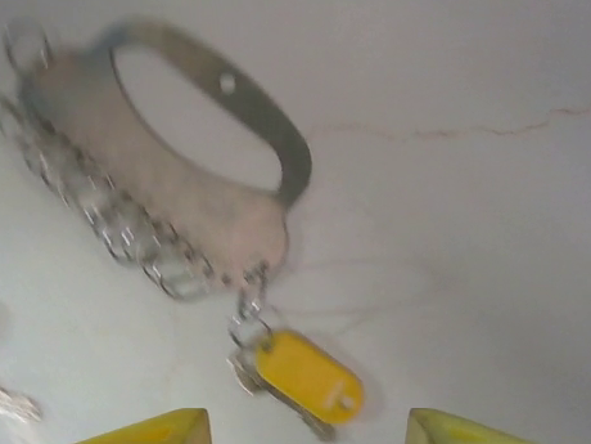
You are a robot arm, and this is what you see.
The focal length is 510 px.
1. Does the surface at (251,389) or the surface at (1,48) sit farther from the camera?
The surface at (1,48).
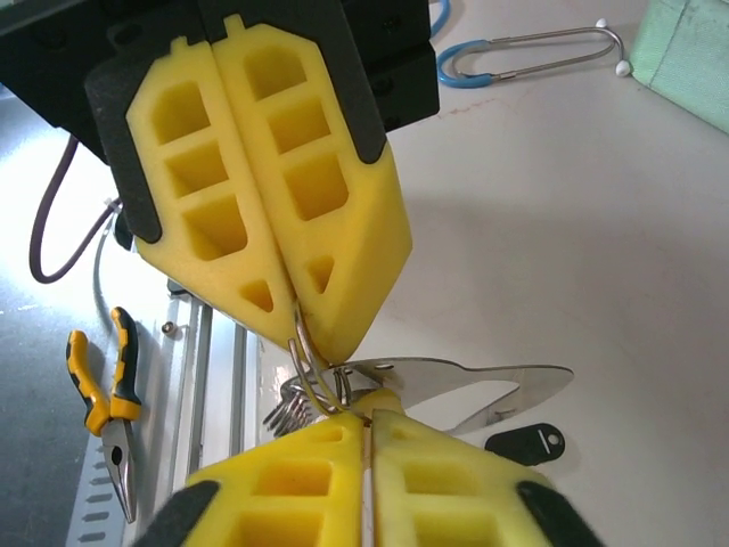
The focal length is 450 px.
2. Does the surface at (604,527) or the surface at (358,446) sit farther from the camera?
The surface at (604,527).
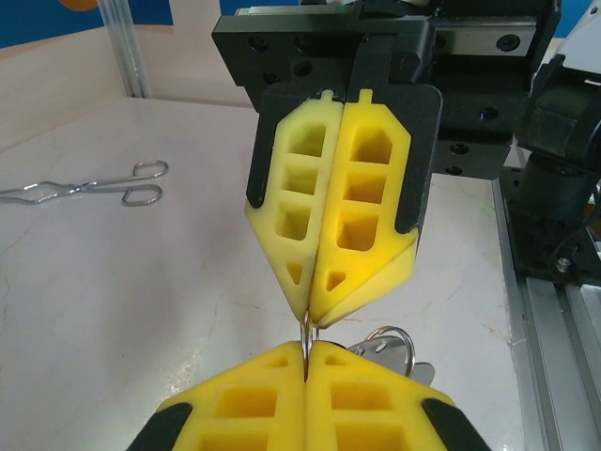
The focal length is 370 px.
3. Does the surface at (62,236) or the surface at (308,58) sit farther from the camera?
The surface at (62,236).
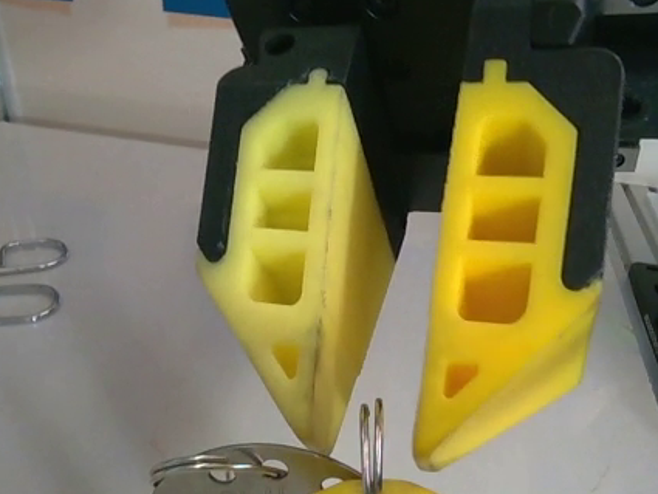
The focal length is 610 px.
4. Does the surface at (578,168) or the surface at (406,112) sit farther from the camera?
The surface at (406,112).
